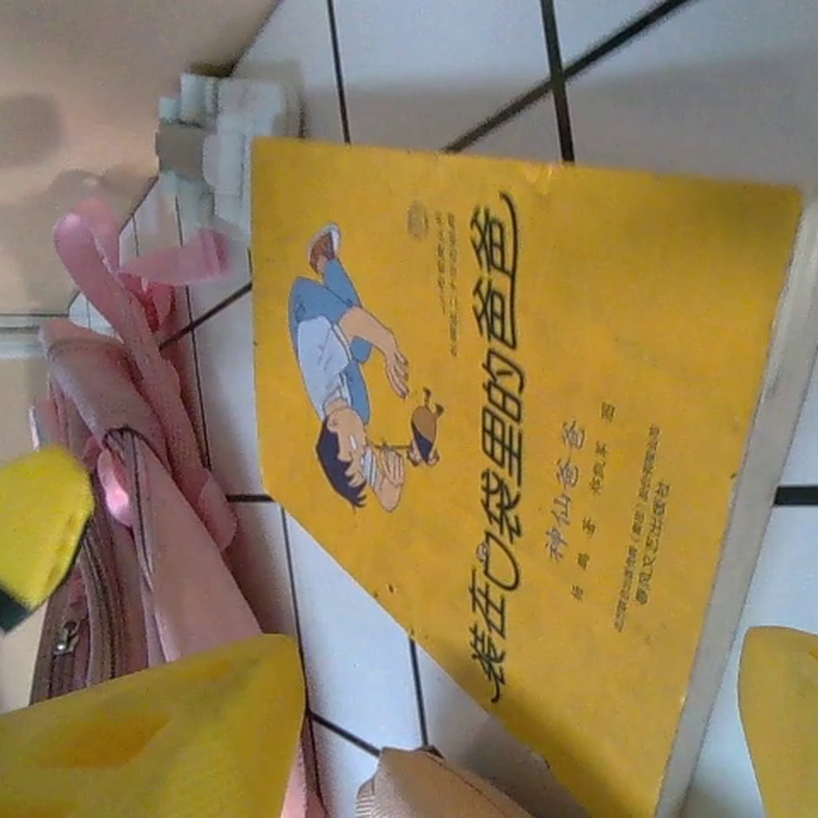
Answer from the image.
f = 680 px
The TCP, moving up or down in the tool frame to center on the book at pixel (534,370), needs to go 13 mm up.
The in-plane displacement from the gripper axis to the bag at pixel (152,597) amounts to 159 mm left and 134 mm down.
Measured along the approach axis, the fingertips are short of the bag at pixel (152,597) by 163 mm.
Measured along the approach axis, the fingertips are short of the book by 74 mm.
